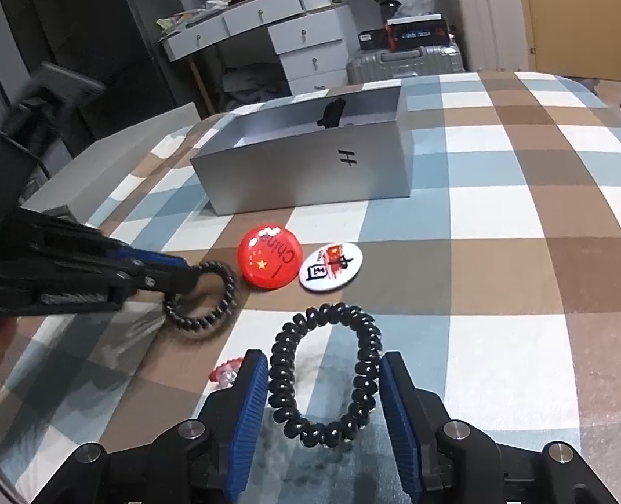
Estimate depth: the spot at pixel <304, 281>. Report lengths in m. 0.222m
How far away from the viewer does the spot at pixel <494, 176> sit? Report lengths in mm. 257mm
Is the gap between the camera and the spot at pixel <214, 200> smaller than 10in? no
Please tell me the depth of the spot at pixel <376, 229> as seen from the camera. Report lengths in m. 0.249m
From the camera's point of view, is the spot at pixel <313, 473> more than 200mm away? no
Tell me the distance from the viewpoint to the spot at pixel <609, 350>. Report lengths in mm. 124mm
